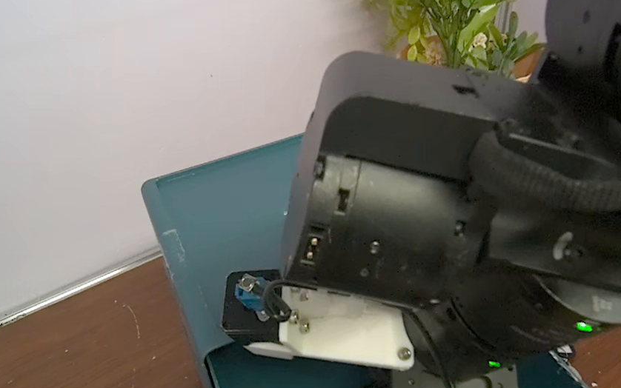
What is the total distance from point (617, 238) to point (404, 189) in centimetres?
5.9

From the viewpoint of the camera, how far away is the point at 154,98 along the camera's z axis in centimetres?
64.3

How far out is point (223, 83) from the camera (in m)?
0.691

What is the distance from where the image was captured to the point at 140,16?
23.35 inches

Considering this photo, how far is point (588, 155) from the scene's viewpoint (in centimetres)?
13.2

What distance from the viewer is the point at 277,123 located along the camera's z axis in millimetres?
769

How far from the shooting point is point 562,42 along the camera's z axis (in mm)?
159

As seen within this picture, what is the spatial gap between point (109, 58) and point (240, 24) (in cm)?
17.4

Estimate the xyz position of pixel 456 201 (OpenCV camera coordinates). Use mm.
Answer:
(40, 3, 140)

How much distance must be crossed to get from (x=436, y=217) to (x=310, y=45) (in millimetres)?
639

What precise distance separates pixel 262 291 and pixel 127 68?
0.462 metres

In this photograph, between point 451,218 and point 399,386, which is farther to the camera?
point 399,386

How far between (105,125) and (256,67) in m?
0.217

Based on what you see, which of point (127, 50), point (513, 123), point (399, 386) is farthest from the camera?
point (127, 50)

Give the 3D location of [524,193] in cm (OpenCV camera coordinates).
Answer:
(5.4, 0.1, 13.0)

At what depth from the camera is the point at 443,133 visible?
132 mm

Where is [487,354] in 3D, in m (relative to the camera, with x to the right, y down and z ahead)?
(0.070, 0.061, 0.197)

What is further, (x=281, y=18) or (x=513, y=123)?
(x=281, y=18)

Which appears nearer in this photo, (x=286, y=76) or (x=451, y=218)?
(x=451, y=218)

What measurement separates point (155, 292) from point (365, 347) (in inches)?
18.11

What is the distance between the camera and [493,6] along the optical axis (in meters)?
0.679

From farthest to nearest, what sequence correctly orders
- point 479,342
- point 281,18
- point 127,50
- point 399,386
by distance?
point 281,18
point 127,50
point 399,386
point 479,342

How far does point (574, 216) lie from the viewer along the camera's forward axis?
137mm
